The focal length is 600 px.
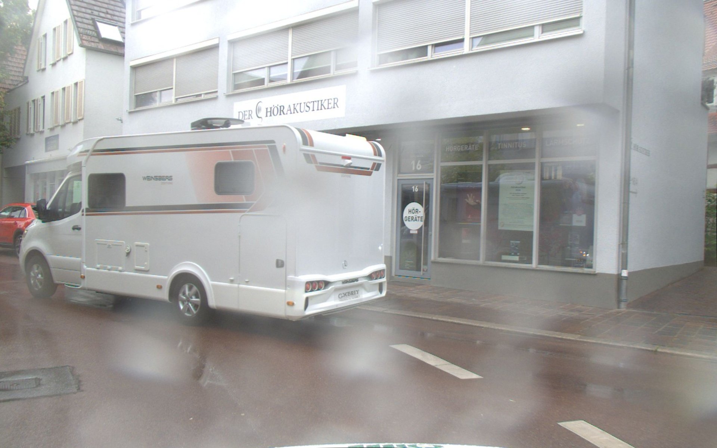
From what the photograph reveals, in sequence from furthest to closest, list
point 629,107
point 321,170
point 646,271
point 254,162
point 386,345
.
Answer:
point 646,271, point 629,107, point 386,345, point 254,162, point 321,170

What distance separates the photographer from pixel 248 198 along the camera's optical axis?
7860 millimetres

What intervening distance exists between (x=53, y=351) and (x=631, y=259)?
10452 mm

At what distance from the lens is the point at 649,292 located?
12.5 meters

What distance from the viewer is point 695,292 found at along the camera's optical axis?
503 inches

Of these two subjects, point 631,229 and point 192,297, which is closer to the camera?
point 192,297

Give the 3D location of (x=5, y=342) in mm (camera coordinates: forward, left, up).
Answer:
(7085, 4217, -1363)

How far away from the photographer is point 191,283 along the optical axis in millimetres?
8512

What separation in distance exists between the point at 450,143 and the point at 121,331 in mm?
8513

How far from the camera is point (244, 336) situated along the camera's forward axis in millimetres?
7752

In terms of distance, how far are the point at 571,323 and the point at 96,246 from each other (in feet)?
24.7

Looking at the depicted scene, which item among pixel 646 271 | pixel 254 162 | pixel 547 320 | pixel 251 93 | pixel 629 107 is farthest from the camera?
pixel 251 93

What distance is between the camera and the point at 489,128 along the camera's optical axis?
40.6 feet

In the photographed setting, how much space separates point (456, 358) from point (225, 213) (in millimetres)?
3517

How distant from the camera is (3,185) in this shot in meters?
31.6

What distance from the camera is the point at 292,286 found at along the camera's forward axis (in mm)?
7476

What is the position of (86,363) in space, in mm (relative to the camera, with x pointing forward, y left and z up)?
(9647, 4443, -2186)

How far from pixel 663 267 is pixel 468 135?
5.19 meters

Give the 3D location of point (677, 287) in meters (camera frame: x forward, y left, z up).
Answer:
(13.48, -7.01, -1.42)

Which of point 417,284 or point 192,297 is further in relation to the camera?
point 417,284

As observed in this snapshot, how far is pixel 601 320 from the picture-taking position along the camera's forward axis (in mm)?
9583

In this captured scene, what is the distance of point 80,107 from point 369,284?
1976 cm

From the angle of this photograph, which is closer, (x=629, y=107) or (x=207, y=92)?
(x=629, y=107)
